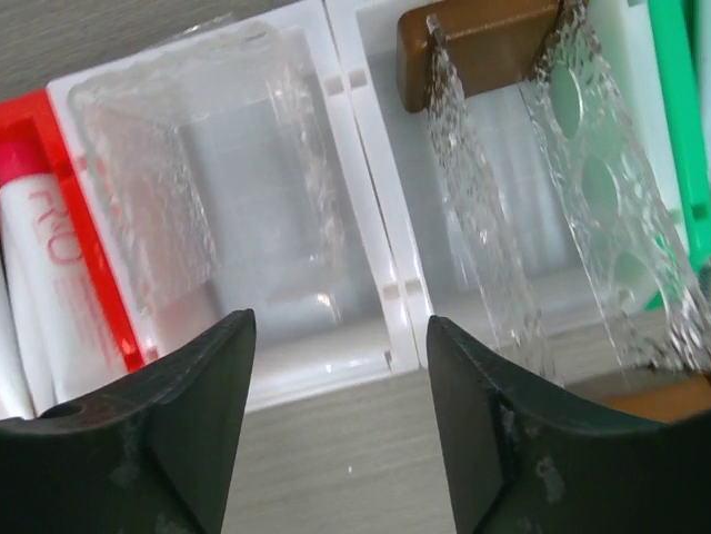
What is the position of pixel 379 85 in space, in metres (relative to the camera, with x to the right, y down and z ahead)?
(0.012, -0.095, 0.252)

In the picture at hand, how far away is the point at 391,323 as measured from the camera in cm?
21.1

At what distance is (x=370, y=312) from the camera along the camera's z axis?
0.287m

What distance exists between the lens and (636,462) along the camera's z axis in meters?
0.046

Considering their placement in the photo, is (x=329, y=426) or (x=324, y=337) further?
(x=329, y=426)

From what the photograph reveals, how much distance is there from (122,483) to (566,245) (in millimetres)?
269

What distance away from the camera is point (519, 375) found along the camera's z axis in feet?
0.310

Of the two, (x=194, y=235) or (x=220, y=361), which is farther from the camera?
(x=194, y=235)

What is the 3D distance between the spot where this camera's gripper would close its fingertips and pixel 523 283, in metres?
0.074

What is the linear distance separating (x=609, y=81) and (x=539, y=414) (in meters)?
0.162

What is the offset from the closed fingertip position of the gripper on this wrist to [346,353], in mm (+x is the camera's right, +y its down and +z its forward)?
(1, 28, 102)

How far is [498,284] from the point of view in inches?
8.25

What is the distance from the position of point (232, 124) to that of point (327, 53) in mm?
97

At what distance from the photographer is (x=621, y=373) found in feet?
0.638

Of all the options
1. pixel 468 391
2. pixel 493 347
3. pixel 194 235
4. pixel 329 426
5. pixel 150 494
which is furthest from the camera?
pixel 329 426

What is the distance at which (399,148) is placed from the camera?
269 millimetres

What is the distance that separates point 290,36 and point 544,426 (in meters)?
0.181

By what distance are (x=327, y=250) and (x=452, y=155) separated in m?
0.094

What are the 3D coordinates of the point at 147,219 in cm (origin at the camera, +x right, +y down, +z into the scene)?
(-9.7, -2.2, 22.1)

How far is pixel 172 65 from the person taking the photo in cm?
19.4

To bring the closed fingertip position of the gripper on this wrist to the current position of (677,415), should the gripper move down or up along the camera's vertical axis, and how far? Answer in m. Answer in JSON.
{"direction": "down", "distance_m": 0.034}

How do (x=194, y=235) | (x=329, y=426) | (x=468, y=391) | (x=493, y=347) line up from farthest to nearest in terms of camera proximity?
(x=329, y=426) > (x=194, y=235) > (x=493, y=347) > (x=468, y=391)

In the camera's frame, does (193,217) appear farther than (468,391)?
Yes

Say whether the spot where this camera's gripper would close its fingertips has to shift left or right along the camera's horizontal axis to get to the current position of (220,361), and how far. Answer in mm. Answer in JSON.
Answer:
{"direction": "left", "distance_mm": 24}

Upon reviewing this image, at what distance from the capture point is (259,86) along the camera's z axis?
235 mm

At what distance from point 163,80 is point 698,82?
10.13 inches

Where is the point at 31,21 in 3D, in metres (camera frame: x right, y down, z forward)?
(-0.184, -0.139, 0.267)
